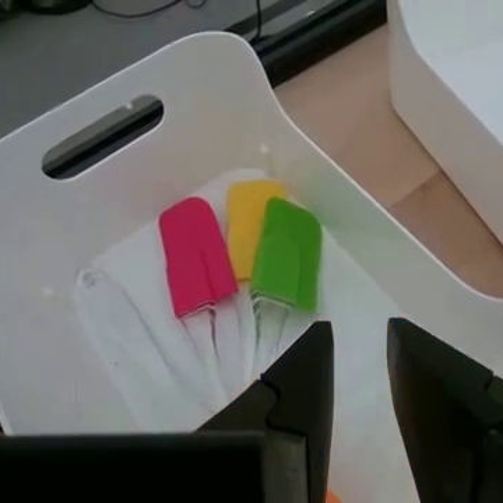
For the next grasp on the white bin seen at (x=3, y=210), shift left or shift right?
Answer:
Left
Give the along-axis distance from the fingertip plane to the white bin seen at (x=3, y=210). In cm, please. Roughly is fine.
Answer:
8 cm
